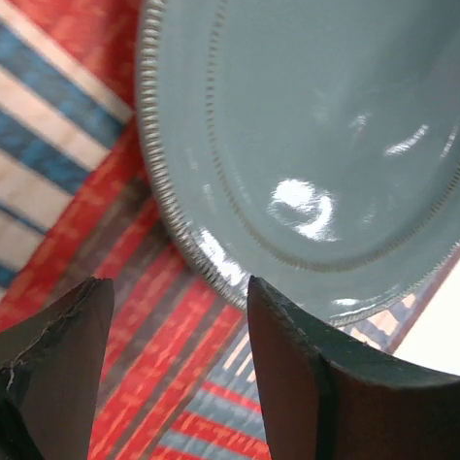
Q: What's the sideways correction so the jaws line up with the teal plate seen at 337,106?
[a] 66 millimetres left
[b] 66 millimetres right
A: b
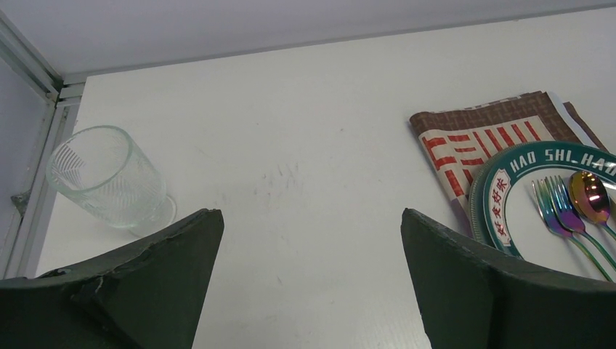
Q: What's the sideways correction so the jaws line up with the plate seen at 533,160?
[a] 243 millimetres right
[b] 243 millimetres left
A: a
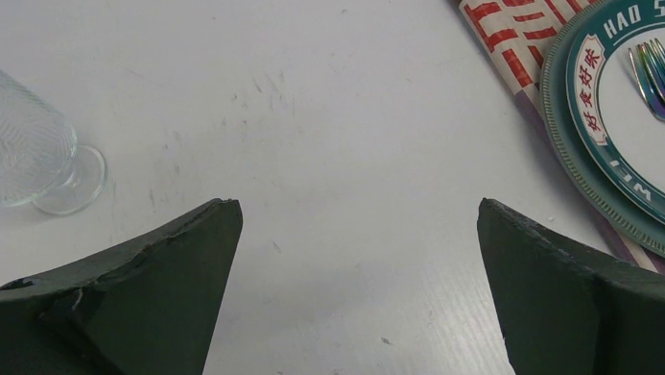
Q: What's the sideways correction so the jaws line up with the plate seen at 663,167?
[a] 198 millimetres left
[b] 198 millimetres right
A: b
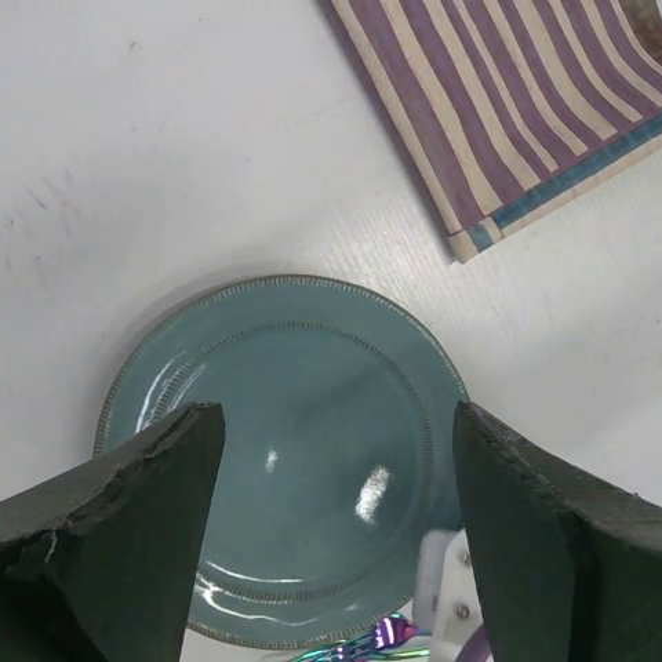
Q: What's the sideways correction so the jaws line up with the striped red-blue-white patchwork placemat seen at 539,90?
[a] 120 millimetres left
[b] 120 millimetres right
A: b
